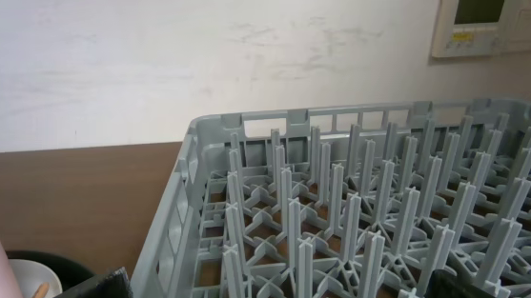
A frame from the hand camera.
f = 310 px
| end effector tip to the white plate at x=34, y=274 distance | 29.7 cm. |
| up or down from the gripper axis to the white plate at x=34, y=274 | Down. |
